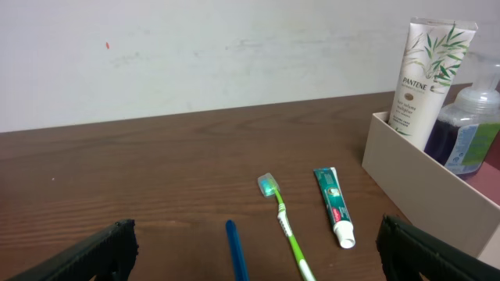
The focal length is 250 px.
Q: Relative to my fingertips, how far to the side is the small toothpaste tube located at (x=325, y=174)? Use a full sentence.
A: The left/right displacement of the small toothpaste tube located at (x=325, y=174) relative to the tool tip is 10.6 centimeters right.
Q: Relative to my fingertips, how far to the side is the toothbrush located at (x=268, y=184)? Use a full sentence.
A: The left/right displacement of the toothbrush located at (x=268, y=184) relative to the tool tip is 2.3 centimeters right.
Q: Relative to my fingertips, how far to the side is the white Pantene tube located at (x=440, y=37)? Use a full sentence.
A: The left/right displacement of the white Pantene tube located at (x=440, y=37) relative to the tool tip is 19.4 centimeters right.
Q: Is the gripper going to be short of the small toothpaste tube located at (x=325, y=174) even after moving 41 centimeters in the direction it points?
A: No.
Q: The white Pantene tube located at (x=440, y=37) relative to the end effector axis, up/down, as seen from the wrist camera? Use a full sentence.
A: The up/down move of the end effector in its own frame that lines it up with the white Pantene tube located at (x=440, y=37) is 5.4 centimeters up.
